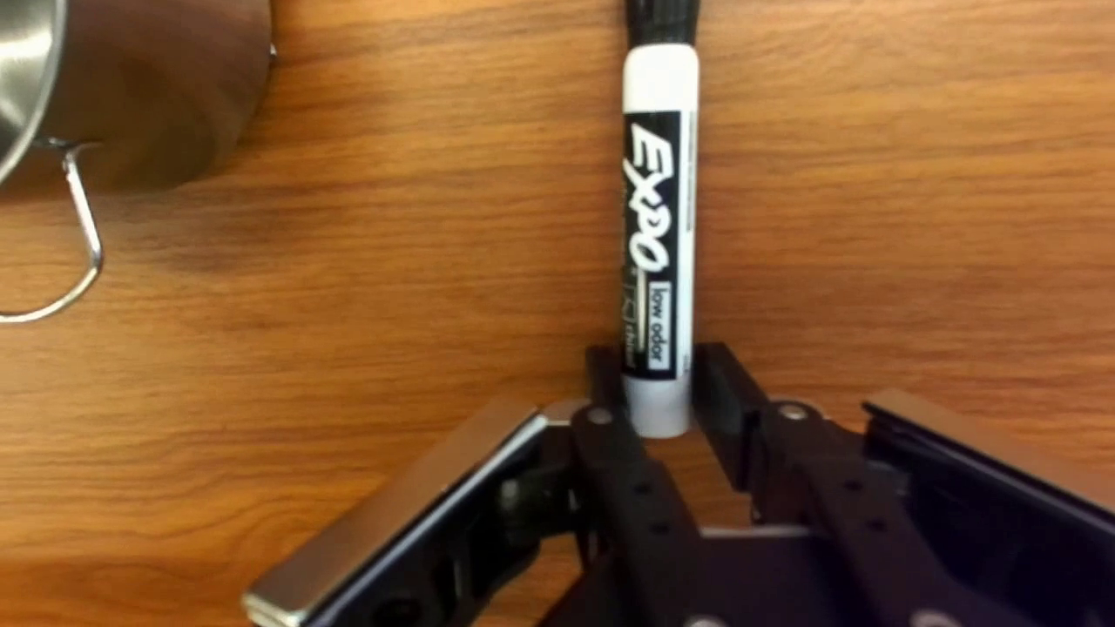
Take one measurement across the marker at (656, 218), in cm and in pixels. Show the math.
Real size ~ 1.6 cm
Endpoints: (624, 218), (693, 219)
Apparent size = sqrt((693 - 624)**2 + (219 - 218)**2) = 69 px
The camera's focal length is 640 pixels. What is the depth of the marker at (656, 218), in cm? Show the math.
Depth = focal length * real size / apparent size = 640 * 1.6 / 69 = 14.8 cm
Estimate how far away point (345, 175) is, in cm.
17.7
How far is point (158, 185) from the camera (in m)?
0.16
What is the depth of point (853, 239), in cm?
16.8
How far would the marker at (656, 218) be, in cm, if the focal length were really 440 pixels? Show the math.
Depth = focal length * real size / apparent size = 440 * 1.6 / 69 = 10.2 cm
